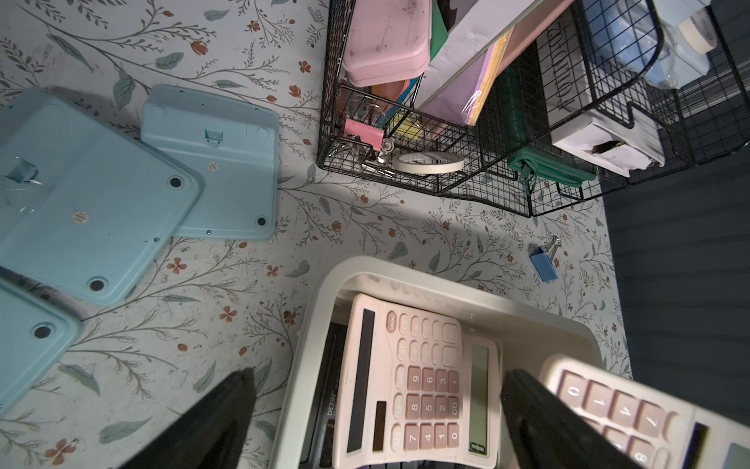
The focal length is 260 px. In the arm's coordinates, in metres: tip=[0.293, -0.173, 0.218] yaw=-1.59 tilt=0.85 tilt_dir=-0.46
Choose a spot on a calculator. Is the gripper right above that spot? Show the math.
Calculator: pixel (418, 399)
Spot straight below the gripper: (288, 340)
Gap right in the picture ≈ 0.106 m
Gap up in the picture ≈ -0.047 m
Picture right, in the arm's axes = (cos(yaw), sin(yaw)) = (cos(-1.59), sin(-1.59)) = (-0.019, -1.000)
Picture up, in the arm's axes = (-sin(yaw), cos(yaw)) = (1.000, -0.019)
Move = gap right · picture right + gap up · picture up = 0.106 · (-0.019, -1.000) + (-0.047) · (1.000, -0.019) = (-0.049, -0.105) m
New position = tip + move = (0.293, -0.173) + (-0.049, -0.105) = (0.244, -0.278) m
Length of the move = √((-0.049)² + (-0.105)²) = 0.116 m
Lined up (within 0.02 m)? 0.116 ≥ 0.02, so no
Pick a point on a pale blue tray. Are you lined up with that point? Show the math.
Pale blue tray: pixel (217, 134)
Spot straight below the gripper: (288, 340)
Gap right in the picture ≈ -0.086 m
Gap up in the picture ≈ 0.179 m
Picture right, in the arm's axes = (cos(yaw), sin(yaw)) = (cos(-1.59), sin(-1.59)) = (-0.019, -1.000)
Picture up, in the arm's axes = (-sin(yaw), cos(yaw)) = (1.000, -0.019)
Move = gap right · picture right + gap up · picture up = -0.086 · (-0.019, -1.000) + 0.179 · (1.000, -0.019) = (0.181, 0.083) m
New position = tip + move = (0.293, -0.173) + (0.181, 0.083) = (0.474, -0.090) m
Length of the move = √(0.181² + 0.083²) = 0.199 m
Lined up (within 0.02 m)? 0.199 ≥ 0.02, so no
